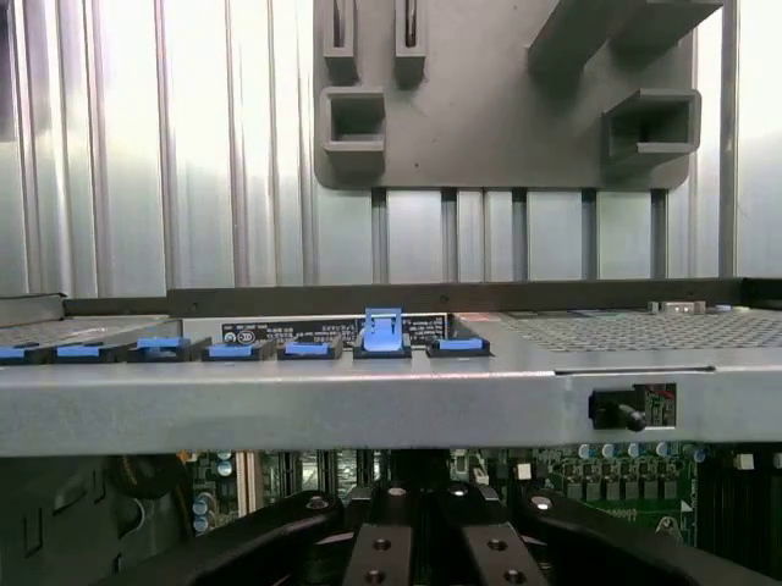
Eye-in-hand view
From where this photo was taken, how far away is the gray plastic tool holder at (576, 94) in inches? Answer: 10.3 inches
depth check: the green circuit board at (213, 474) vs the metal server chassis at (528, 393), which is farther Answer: The green circuit board
